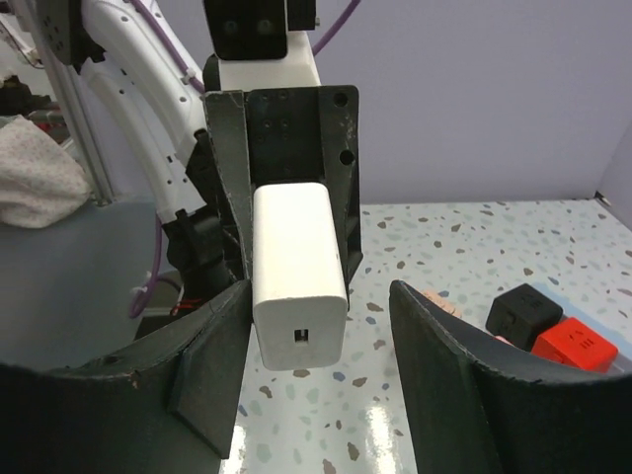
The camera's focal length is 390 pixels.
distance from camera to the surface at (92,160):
726 millimetres
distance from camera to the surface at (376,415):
431 millimetres
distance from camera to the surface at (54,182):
686 millimetres
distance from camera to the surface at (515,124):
749 millimetres
